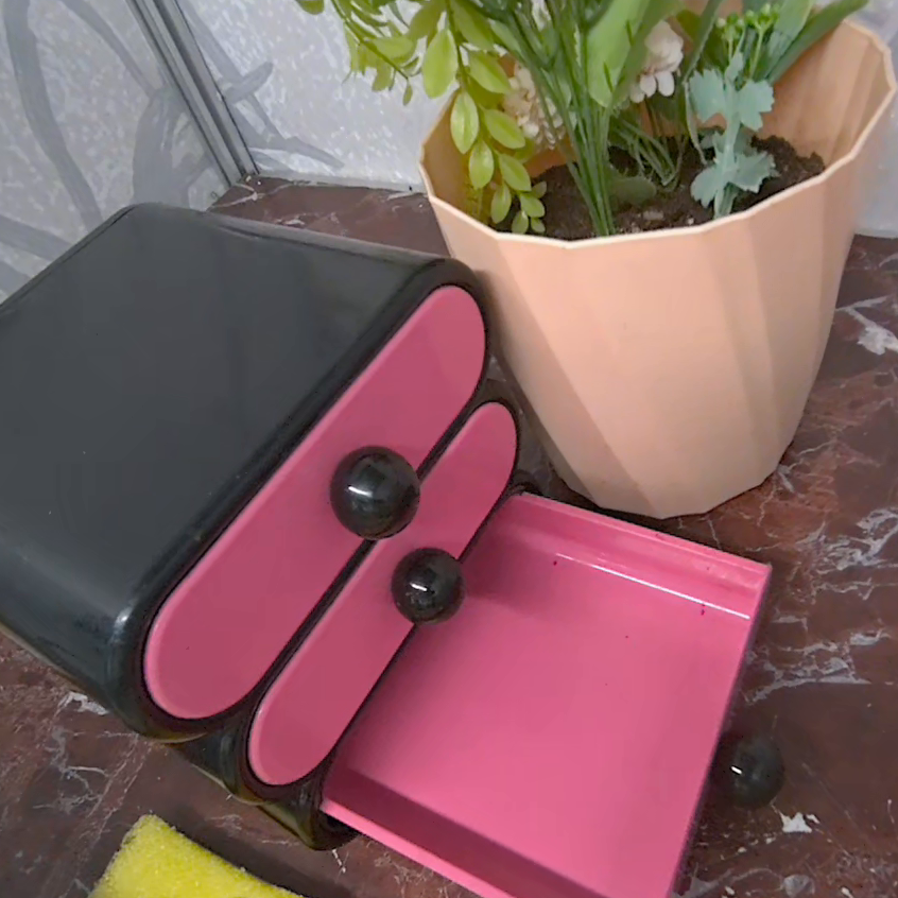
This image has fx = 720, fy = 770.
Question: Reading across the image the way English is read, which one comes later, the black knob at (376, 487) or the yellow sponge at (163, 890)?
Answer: the black knob

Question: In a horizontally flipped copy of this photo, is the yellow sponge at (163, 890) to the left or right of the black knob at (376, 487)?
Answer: right

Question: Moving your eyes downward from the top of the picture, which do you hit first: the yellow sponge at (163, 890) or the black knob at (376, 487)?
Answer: the black knob

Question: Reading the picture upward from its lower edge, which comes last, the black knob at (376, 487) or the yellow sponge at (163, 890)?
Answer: the black knob

